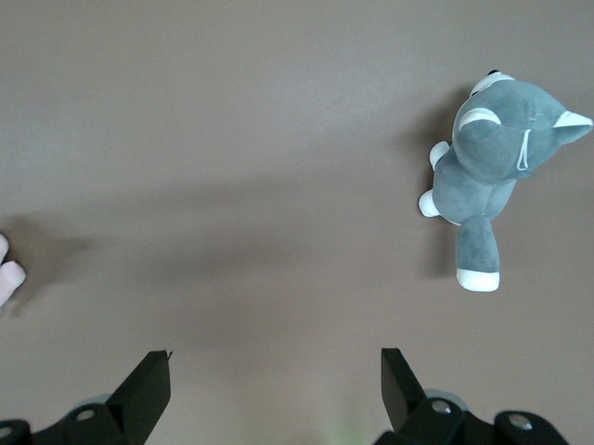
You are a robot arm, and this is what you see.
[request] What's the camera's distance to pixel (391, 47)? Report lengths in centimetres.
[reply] Its depth is about 49.4 cm.
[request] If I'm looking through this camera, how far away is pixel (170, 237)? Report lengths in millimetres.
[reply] Estimated at 558 mm.
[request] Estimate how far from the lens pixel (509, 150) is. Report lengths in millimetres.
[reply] Maybe 389 mm.
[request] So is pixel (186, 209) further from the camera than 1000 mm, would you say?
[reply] No
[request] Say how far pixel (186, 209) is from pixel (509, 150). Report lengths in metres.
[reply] Looks like 0.436 m.
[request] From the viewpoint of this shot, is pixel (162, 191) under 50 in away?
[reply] Yes
